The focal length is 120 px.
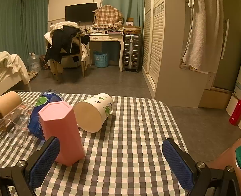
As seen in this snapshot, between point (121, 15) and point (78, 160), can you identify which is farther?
point (121, 15)

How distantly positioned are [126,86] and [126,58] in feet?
2.52

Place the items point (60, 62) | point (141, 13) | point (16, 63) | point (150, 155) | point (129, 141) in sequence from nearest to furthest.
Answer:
point (150, 155) < point (129, 141) < point (16, 63) < point (60, 62) < point (141, 13)

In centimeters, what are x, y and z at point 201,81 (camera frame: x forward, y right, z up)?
(116.5, 91.7, 19.9)

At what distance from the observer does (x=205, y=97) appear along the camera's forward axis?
127.0cm

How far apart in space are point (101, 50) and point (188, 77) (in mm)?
1988

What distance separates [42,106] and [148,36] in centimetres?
209.8

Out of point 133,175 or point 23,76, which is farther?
point 23,76

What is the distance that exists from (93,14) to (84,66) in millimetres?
1238

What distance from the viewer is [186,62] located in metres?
1.06

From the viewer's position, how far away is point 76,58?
221.6cm

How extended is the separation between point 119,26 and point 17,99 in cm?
242.3

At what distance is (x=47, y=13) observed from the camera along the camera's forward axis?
7.097 feet

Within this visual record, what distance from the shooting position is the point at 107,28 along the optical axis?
84.76 inches

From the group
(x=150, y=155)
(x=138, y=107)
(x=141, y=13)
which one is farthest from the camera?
(x=141, y=13)

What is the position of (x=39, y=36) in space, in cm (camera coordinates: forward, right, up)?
(248.5, -212.2, 169.2)

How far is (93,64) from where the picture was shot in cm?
265.2

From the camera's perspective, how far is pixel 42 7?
2.07 metres

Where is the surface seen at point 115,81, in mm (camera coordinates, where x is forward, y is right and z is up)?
(1912, -75, 261)

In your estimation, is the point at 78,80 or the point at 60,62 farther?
the point at 78,80

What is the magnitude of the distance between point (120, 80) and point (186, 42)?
3.925ft

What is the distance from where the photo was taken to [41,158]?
6.4cm

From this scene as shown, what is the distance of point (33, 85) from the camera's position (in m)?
1.66
